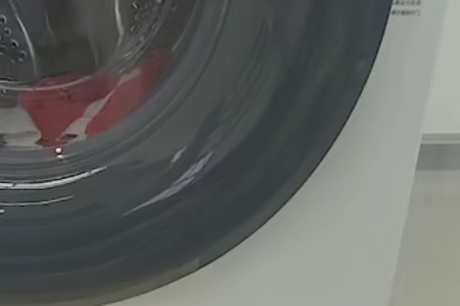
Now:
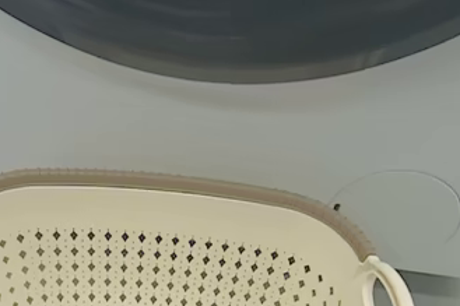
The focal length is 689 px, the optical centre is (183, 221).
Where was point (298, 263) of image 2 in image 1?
out of view
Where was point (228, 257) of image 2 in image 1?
out of view
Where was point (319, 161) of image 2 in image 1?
out of view
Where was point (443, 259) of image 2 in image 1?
out of view
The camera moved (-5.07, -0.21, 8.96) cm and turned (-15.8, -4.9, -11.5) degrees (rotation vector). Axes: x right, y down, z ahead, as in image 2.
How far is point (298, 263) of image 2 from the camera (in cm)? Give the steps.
Match in image 1: out of view, so can't triangulate
Depth by eye ≈ 44.4 cm
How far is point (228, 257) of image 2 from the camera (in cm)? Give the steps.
Match in image 1: out of view, so can't triangulate
Depth by eye ≈ 45.7 cm
